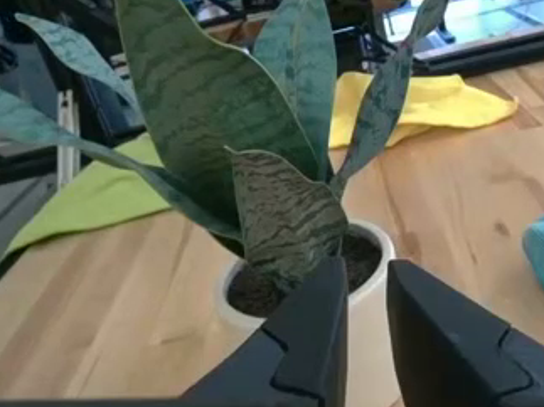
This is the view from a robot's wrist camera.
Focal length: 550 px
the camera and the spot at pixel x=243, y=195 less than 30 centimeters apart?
Yes.
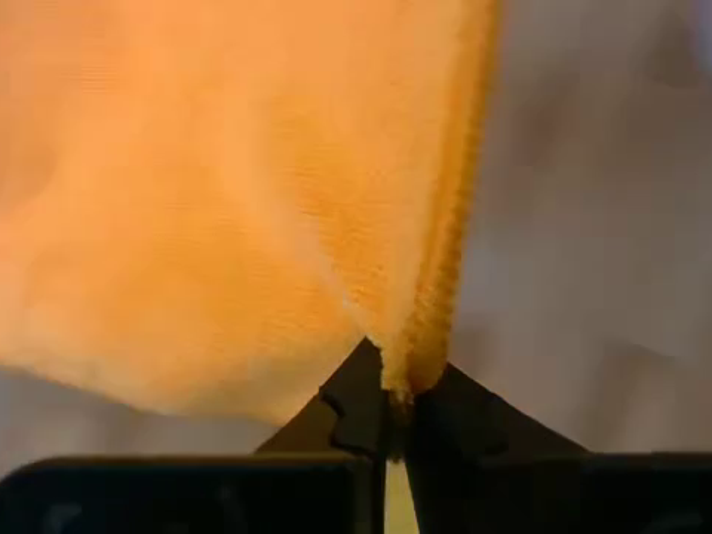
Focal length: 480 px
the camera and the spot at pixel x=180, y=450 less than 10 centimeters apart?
No.
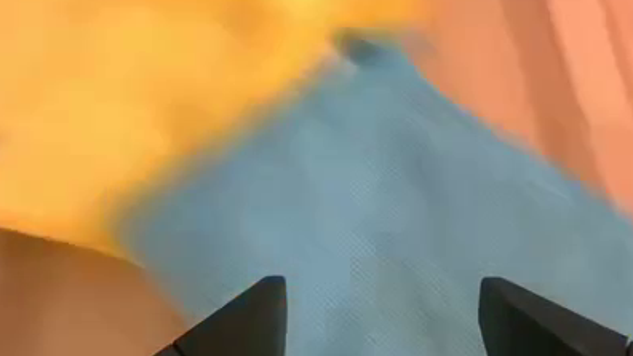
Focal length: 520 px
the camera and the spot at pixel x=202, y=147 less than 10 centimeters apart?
No.
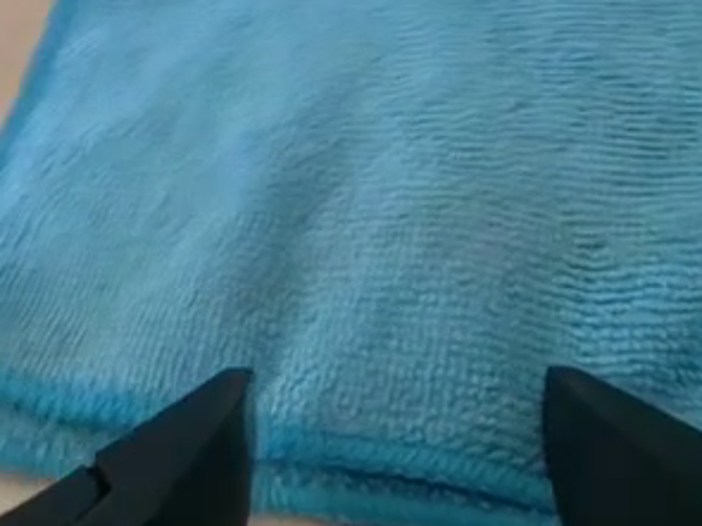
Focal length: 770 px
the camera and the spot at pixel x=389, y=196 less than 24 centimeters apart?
Yes.
